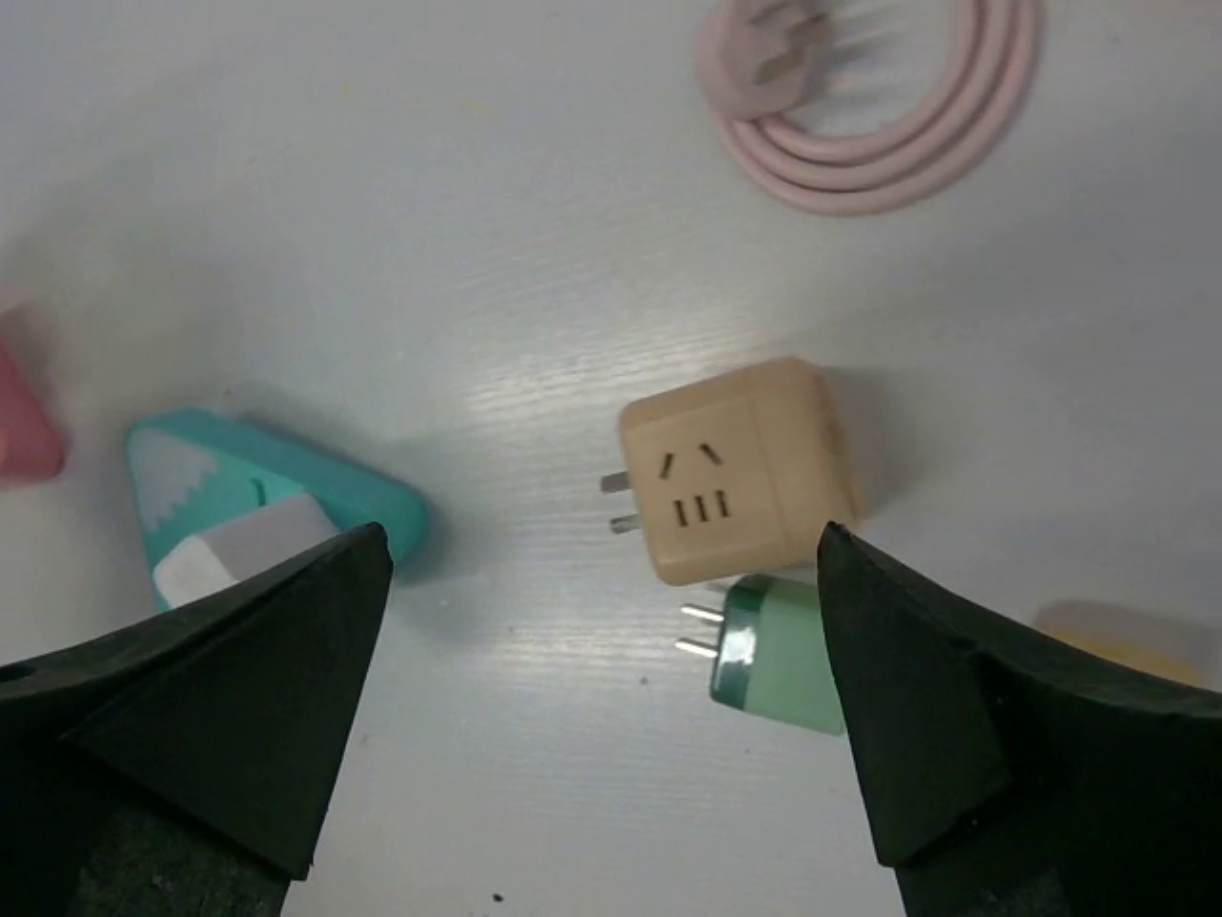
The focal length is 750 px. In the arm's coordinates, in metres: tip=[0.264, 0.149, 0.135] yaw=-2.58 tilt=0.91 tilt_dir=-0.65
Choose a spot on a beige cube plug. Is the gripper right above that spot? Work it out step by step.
Beige cube plug: pixel (739, 476)
Spot straight below the gripper: (713, 510)
Error right in the picture ≈ 0.008 m
Error up in the picture ≈ 0.009 m
Picture right, in the arm's axes = (cos(yaw), sin(yaw)) = (cos(-2.58), sin(-2.58)) = (-0.846, -0.533)
Picture up, in the arm's axes = (-sin(yaw), cos(yaw)) = (0.533, -0.846)
Move = error right × picture right + error up × picture up = 0.008 × (-0.846, -0.533) + 0.009 × (0.533, -0.846) = (-0.002, -0.012) m
Target = tip + move = (0.264, 0.149) + (-0.002, -0.012) = (0.262, 0.137) m
Length of the move = √((-0.002)² + (-0.012)²) = 0.012 m
Lined up (within 0.02 m)? 0.012 < 0.02, so yes
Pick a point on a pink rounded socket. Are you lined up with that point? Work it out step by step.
Pink rounded socket: pixel (31, 447)
Spot straight below the gripper: (713, 510)
Error right in the picture ≈ -0.401 m
Error up in the picture ≈ 0.011 m
Picture right, in the arm's axes = (cos(yaw), sin(yaw)) = (cos(-2.58), sin(-2.58)) = (-0.846, -0.533)
Picture up, in the arm's axes = (-sin(yaw), cos(yaw)) = (0.533, -0.846)
Move = error right × picture right + error up × picture up = -0.401 × (-0.846, -0.533) + 0.011 × (0.533, -0.846) = (0.345, 0.204) m
Target = tip + move = (0.264, 0.149) + (0.345, 0.204) = (0.609, 0.353) m
Length of the move = √(0.345² + 0.204²) = 0.401 m
Lined up (within 0.02 m)? 0.401 ≥ 0.02, so no
